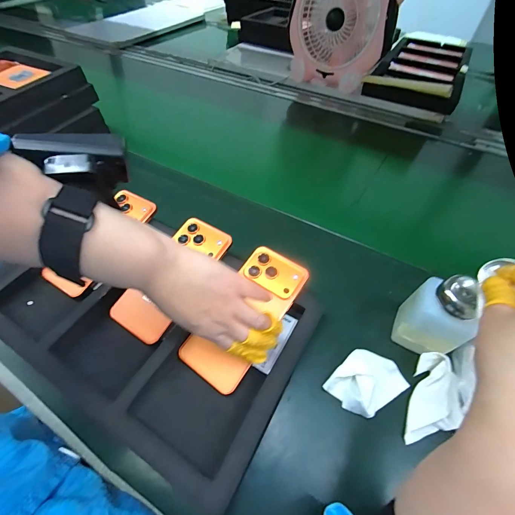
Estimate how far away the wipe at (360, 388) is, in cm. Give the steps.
Edges: (342, 408), (390, 360)
Real size ~ 7.2 cm
Apparent size = sqrt((390 - 342)**2 + (408 - 360)**2) = 68 px
Focal length ~ 270 px
Depth = focal length * real size / apparent size = 270 * 7.2 / 68 = 28.6 cm
